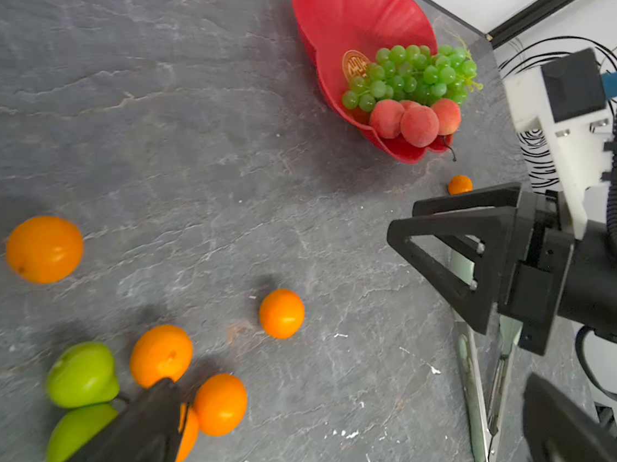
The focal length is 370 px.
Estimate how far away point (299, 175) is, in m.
0.35
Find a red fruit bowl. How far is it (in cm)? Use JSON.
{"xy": [355, 13], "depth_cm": 46.6}
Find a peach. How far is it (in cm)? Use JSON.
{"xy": [420, 125], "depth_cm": 39.6}
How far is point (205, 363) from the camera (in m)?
0.25
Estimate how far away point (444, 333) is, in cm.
42.3
